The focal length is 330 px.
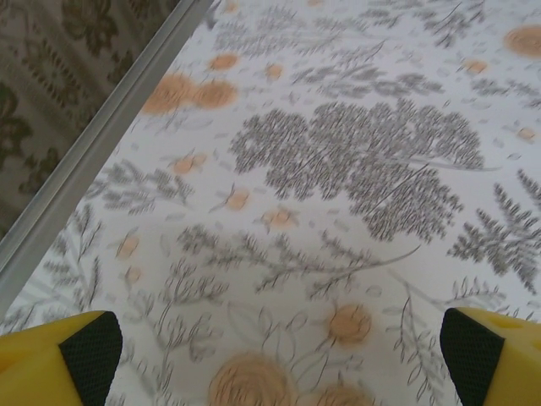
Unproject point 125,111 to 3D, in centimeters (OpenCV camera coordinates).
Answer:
(-12.6, -7.9, 27.9)

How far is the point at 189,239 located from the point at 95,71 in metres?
0.234

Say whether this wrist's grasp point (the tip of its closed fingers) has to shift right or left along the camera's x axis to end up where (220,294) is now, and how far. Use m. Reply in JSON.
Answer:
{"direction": "left", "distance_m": 0.029}

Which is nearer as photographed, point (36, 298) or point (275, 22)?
point (36, 298)

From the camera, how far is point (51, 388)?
0.068m

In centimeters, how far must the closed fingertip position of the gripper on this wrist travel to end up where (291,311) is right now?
7.2

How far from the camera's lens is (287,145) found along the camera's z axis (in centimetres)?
21.8

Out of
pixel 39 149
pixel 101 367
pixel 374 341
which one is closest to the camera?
pixel 101 367

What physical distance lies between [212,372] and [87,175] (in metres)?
0.171

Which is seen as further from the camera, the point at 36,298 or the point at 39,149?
the point at 39,149

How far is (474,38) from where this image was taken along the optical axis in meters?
0.251

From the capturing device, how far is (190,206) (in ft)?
0.661

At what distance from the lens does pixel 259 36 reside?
0.933 feet

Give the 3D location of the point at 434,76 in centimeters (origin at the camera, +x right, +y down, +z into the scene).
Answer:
(11.6, -9.1, 23.5)

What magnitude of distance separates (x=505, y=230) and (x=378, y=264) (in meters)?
0.069

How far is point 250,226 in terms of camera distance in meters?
0.190

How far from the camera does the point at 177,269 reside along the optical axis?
181mm

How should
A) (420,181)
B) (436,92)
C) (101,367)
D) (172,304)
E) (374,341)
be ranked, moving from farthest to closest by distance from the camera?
(436,92), (420,181), (172,304), (374,341), (101,367)

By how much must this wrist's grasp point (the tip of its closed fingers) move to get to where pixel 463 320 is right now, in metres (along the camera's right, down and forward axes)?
(0.046, -0.005, -0.011)

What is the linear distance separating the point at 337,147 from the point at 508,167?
9.9 cm

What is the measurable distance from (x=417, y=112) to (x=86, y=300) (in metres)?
0.232

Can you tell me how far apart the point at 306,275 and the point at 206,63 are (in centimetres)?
20.0

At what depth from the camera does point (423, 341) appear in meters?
0.149

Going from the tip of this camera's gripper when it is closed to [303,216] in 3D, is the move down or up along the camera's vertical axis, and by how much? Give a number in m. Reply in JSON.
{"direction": "up", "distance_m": 0.027}

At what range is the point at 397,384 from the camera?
0.141 metres

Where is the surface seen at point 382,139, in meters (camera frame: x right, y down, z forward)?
(0.070, -0.041, 0.211)

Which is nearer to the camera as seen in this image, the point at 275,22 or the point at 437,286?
the point at 437,286
